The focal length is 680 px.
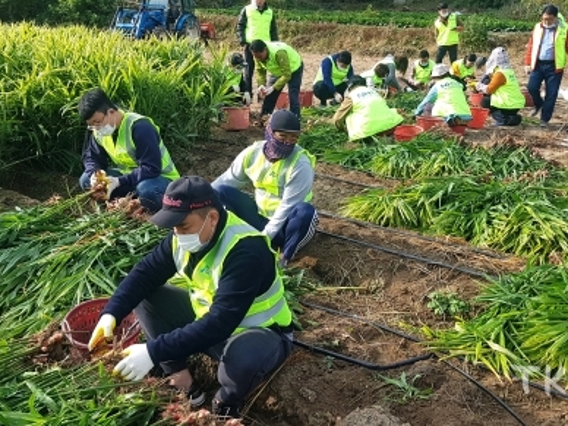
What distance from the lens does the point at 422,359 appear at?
10.9ft

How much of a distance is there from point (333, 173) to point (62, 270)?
3185mm

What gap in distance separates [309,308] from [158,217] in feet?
5.03

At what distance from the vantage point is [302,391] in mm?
3085

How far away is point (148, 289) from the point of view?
2880 millimetres

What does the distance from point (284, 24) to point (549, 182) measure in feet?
52.5

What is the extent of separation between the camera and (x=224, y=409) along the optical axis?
277 centimetres

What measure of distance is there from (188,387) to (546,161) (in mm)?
4296

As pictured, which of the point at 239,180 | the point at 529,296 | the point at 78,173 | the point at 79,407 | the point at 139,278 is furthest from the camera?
the point at 78,173

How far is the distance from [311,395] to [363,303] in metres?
1.07

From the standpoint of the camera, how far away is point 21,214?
4.20 m

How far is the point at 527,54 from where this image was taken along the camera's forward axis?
824 centimetres

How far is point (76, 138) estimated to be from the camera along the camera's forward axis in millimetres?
5957

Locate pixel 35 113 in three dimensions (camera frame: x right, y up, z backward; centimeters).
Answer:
(-206, 83, -572)

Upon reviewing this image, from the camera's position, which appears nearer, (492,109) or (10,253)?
(10,253)

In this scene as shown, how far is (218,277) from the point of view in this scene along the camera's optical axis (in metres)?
2.59

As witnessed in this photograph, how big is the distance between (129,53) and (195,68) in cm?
72

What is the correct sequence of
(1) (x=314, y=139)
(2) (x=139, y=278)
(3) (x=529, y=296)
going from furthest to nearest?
(1) (x=314, y=139), (3) (x=529, y=296), (2) (x=139, y=278)

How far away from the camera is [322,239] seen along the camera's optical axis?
477 centimetres

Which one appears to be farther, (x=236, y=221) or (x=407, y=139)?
(x=407, y=139)

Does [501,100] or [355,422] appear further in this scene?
[501,100]

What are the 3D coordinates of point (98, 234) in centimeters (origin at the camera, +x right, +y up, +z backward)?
(-107, -13, -396)

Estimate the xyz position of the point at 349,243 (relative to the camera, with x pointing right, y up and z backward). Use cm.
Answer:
(45, -21, -468)
